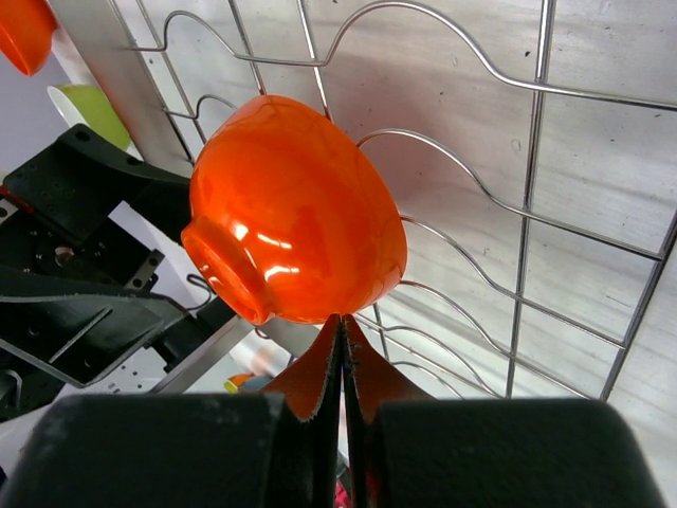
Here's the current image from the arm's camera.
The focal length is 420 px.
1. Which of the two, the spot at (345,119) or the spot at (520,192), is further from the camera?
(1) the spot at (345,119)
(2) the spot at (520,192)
(1)
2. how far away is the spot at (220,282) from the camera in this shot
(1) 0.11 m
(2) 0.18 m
(2)
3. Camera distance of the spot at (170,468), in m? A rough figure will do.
0.03 m.
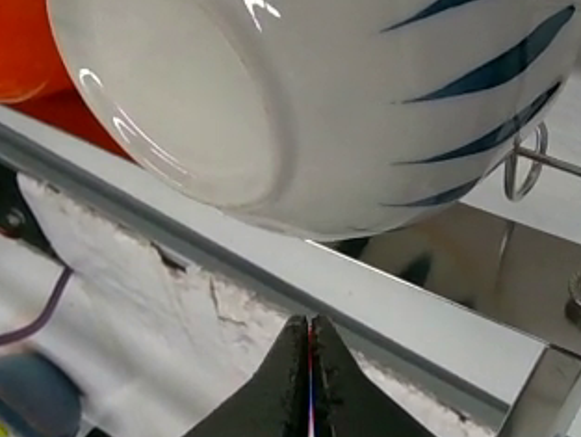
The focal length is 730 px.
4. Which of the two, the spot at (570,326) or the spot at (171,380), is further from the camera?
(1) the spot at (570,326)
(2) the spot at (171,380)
(2)
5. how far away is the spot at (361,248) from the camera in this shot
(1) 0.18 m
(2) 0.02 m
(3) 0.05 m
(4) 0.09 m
(1)
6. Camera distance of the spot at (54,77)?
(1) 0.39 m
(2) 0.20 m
(2)
